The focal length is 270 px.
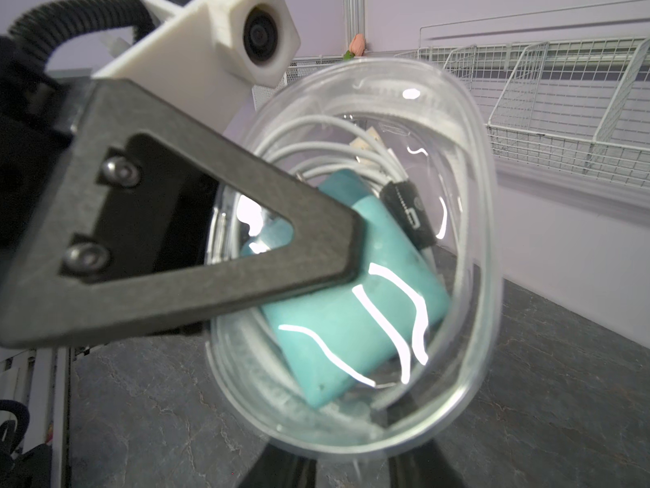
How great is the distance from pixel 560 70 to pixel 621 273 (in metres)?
0.320

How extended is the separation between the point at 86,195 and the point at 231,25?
0.069m

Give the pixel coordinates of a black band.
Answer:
(409,211)

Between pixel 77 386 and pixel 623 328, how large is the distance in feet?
2.985

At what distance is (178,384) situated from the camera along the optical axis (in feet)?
1.490

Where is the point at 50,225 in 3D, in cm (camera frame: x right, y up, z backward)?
(-5.8, 0.4, -6.4)

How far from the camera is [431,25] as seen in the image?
505mm

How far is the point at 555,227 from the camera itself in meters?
0.464

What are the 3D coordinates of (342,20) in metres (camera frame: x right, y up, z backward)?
(0.044, 0.492, -0.631)

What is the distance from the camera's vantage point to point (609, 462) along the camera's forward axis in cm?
29.6

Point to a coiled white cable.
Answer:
(320, 126)

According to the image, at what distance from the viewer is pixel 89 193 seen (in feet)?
0.217

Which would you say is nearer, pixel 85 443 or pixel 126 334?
pixel 126 334

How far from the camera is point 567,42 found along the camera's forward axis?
353mm

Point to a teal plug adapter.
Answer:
(349, 334)

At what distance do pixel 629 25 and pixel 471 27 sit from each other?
0.215 m

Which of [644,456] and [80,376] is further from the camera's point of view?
[80,376]

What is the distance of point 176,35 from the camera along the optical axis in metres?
0.091

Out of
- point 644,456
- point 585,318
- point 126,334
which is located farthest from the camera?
point 585,318

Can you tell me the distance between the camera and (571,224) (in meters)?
0.442
